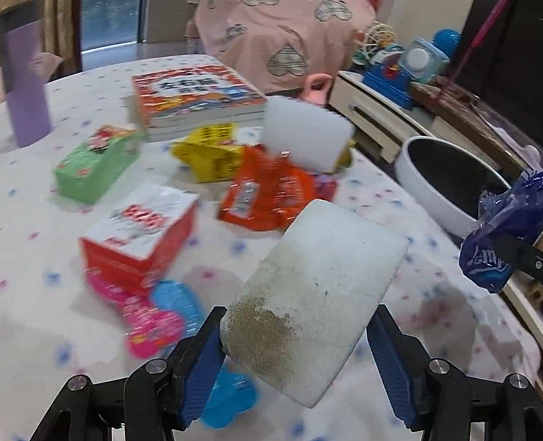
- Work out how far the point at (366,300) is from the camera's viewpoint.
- 3.7 inches.
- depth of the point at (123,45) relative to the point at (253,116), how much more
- 92.7 inches.
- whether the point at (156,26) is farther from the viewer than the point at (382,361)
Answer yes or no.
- Yes.
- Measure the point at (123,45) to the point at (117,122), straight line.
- 138.5 inches.
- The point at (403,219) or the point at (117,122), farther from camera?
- The point at (117,122).
